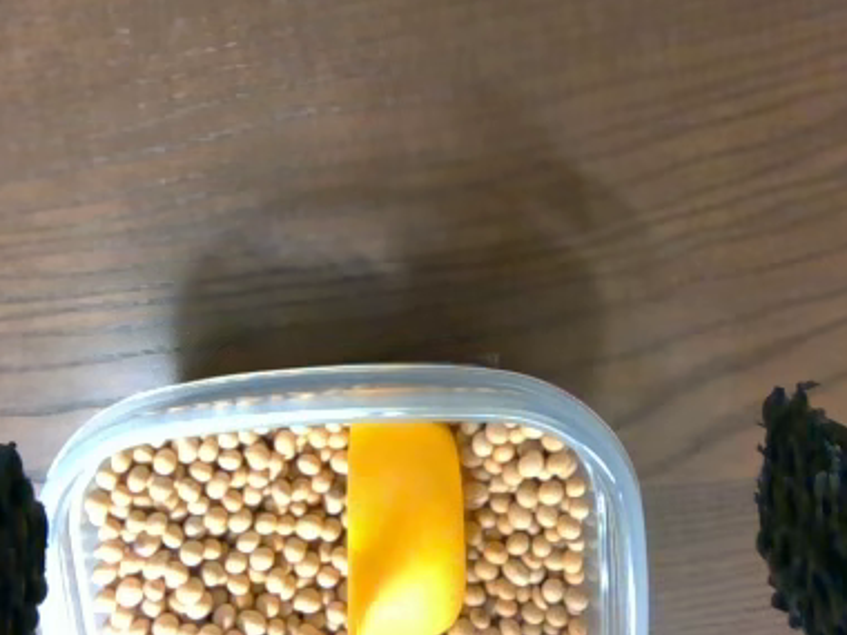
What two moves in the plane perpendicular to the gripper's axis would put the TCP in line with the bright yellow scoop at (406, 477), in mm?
right by 9mm, down by 65mm

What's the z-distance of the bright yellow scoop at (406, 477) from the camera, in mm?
about 189mm

